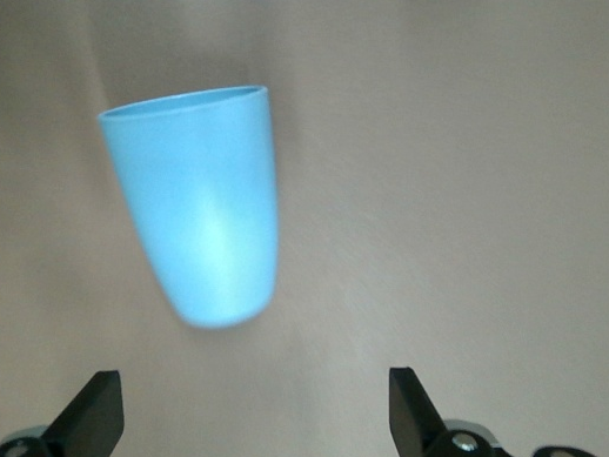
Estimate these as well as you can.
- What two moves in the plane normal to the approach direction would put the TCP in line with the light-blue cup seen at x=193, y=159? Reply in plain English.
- Go 28 mm to the left and 78 mm up.
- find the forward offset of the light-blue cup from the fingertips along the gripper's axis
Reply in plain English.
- Approx. 40 mm.
